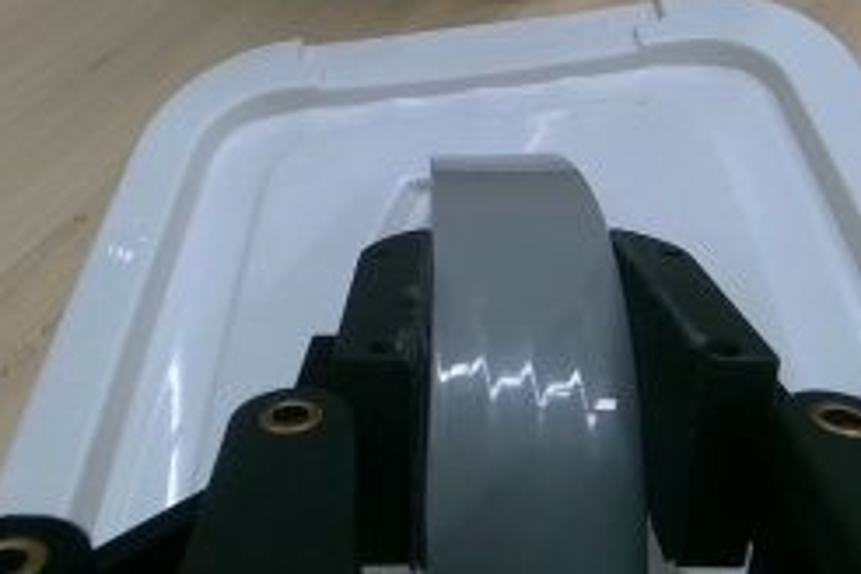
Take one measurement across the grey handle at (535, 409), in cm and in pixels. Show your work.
Actual size ≈ 2.1 cm
Edges: (428, 409), (635, 409)
Size in pixels = 635 - 428 = 207 px
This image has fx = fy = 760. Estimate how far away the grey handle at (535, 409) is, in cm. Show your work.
Distance = focal length * actual size / size in pixels = 760 * 2.1 / 207 = 7.7 cm
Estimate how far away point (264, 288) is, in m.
0.16
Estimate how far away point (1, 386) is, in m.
0.18
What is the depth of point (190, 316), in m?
0.15
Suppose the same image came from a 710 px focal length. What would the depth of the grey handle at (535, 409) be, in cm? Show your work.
Distance = focal length * actual size / size in pixels = 710 * 2.1 / 207 = 7.2 cm
